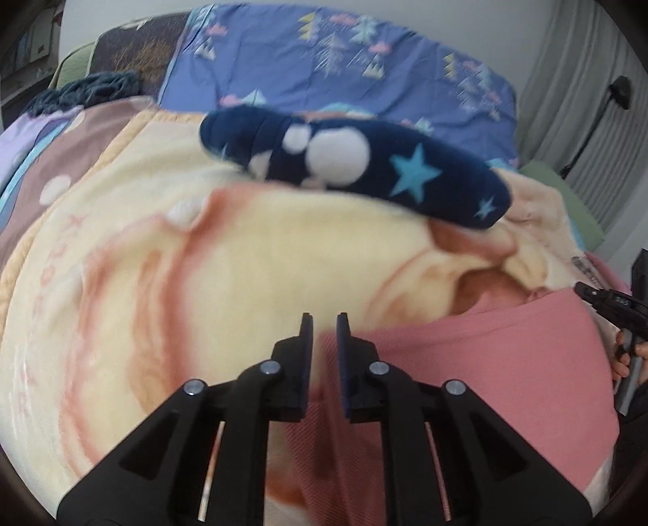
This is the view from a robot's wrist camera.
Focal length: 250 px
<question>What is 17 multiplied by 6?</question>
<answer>It's 102.</answer>
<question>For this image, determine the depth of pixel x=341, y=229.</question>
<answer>205 mm.</answer>
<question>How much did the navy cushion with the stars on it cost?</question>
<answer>The photo can't tell me what it cost.</answer>
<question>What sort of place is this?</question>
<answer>It looks like a bedroom, with the camera looking over a bed.</answer>
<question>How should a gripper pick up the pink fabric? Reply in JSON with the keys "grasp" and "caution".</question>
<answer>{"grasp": "pinch a loose fold or edge and lift slowly", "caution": "avoid catching the blanket underneath"}</answer>
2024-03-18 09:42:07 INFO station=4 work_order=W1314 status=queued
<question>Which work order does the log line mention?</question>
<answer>W1314</answer>
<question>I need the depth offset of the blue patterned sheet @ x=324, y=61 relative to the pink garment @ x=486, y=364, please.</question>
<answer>518 mm.</answer>
